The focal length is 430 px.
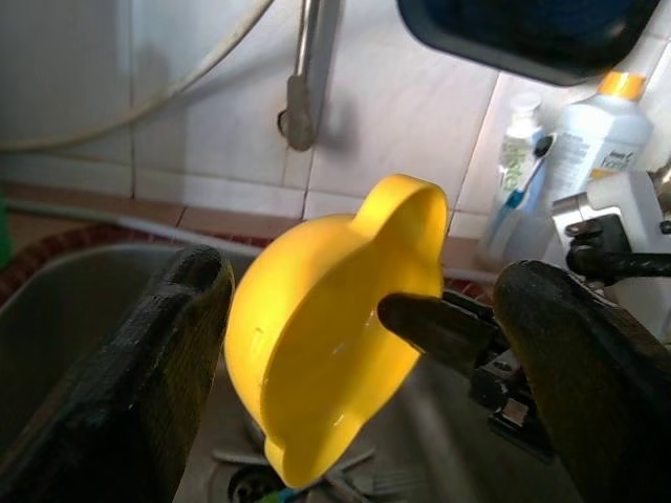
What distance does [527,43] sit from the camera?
42.4cm

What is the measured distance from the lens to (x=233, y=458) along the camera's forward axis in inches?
15.15

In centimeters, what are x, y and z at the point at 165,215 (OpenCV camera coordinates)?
(-18.1, -3.8, 44.2)

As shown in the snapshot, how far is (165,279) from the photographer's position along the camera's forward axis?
0.263 feet

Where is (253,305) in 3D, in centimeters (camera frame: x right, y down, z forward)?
(-3.5, 2.3, 17.7)

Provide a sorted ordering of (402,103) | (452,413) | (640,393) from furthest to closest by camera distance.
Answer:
(402,103), (452,413), (640,393)

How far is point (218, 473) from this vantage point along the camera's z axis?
1.214 ft

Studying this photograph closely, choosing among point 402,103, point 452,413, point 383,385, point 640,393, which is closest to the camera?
point 640,393

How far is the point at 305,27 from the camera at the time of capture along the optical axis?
389mm

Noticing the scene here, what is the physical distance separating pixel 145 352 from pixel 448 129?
1.586 feet

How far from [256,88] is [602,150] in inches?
14.72

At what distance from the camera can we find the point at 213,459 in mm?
380

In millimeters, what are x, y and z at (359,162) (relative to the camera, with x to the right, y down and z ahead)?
(25, -103, 489)

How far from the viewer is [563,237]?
0.184 meters

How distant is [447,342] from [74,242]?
33.5 centimetres

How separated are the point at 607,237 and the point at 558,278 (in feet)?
0.345

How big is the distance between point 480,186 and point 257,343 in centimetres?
43.2

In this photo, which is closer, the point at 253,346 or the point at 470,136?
the point at 253,346

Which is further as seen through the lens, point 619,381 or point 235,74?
point 235,74

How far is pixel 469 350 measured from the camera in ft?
0.629

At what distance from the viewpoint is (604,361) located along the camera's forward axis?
0.067m

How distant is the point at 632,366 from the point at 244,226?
42.3 cm

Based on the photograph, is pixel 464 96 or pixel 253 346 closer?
pixel 253 346
